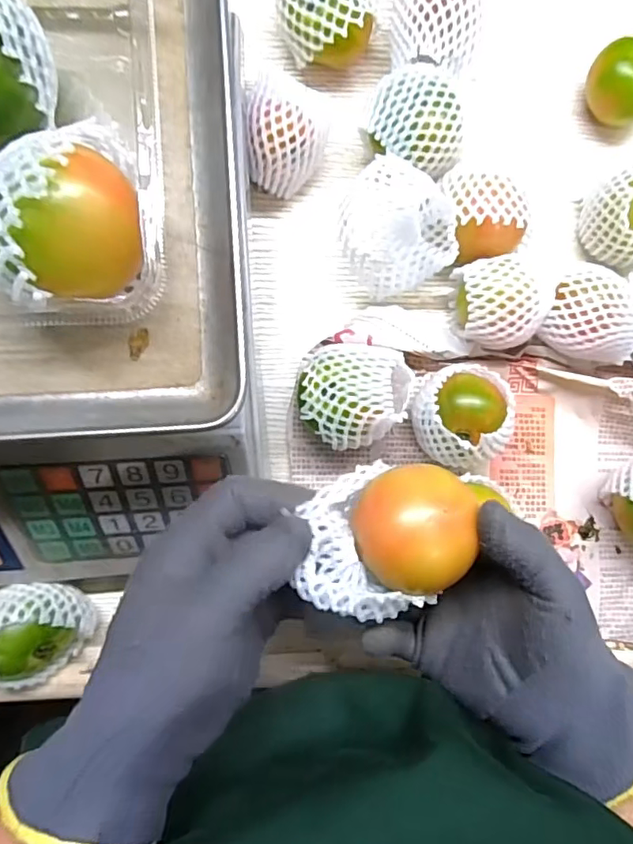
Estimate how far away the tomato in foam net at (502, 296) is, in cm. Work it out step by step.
Endpoints: (453, 301), (552, 301)
True size: about 6.2 cm
Apparent size = 552 - 453 = 99 px
Focal length: about 560 px
Distance from the camera = focal length * true size / apparent size = 560 * 6.2 / 99 = 35.1 cm
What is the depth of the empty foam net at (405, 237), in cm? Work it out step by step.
Endpoints: (385, 154), (385, 300)
True size: about 9.1 cm
Apparent size = 300 - 154 = 146 px
Distance from the camera = focal length * true size / apparent size = 560 * 9.1 / 146 = 34.9 cm
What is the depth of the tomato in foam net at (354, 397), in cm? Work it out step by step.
Endpoints: (295, 387), (412, 387)
True size: about 7.1 cm
Apparent size = 412 - 295 = 117 px
Distance from the camera = focal length * true size / apparent size = 560 * 7.1 / 117 = 34.0 cm
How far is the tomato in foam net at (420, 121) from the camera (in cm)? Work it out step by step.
Endpoints: (431, 64), (431, 177)
True size: about 7.2 cm
Apparent size = 177 - 64 = 113 px
Distance from the camera = focal length * true size / apparent size = 560 * 7.2 / 113 = 35.7 cm
